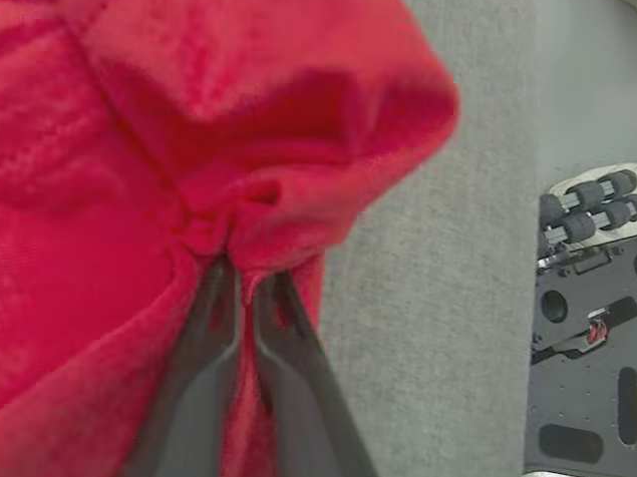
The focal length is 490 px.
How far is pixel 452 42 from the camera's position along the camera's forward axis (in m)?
0.171

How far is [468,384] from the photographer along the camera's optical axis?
14.4 cm

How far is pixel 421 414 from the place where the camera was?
13.2 centimetres

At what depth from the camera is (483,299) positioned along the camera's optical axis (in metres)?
0.154

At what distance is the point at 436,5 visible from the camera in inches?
6.69

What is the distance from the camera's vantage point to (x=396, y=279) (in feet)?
0.448

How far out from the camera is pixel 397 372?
131 millimetres

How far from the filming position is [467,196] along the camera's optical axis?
159 millimetres

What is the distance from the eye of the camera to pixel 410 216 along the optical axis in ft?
0.472

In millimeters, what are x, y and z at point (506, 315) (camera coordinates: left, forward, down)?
(-55, 159, 23)

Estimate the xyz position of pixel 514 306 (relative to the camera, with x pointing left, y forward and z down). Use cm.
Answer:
(-5.9, 16.2, 2.1)

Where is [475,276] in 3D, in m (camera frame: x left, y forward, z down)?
(-0.045, 0.154, 0.011)
